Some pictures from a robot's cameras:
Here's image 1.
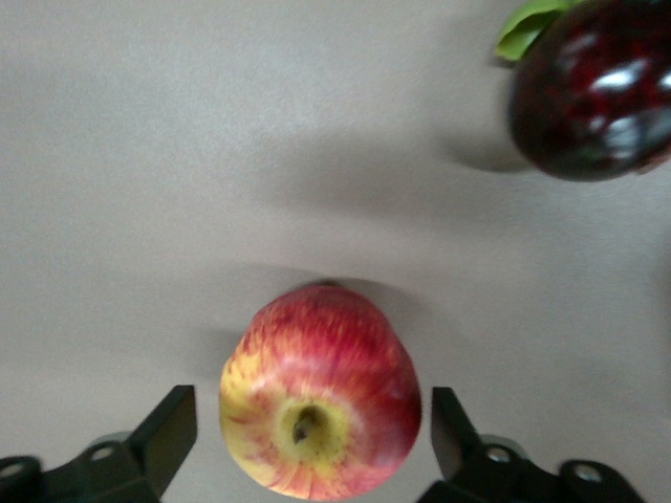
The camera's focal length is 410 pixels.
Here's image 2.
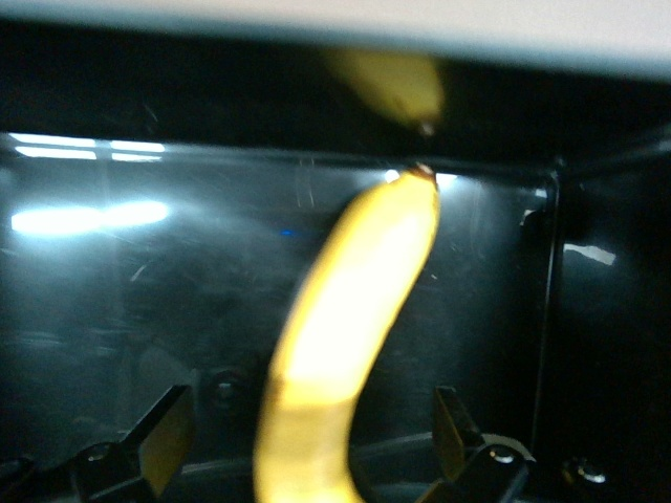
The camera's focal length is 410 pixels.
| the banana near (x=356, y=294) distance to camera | 5.8 in |
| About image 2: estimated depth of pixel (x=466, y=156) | 7.1 in |
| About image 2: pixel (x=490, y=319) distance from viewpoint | 7.7 in |
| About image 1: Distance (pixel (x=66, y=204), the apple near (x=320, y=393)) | 5.8 in |
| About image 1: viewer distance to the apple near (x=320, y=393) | 4.7 in |
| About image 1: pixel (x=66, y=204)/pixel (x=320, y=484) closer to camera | pixel (x=320, y=484) |
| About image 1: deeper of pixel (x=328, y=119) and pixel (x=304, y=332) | pixel (x=328, y=119) |
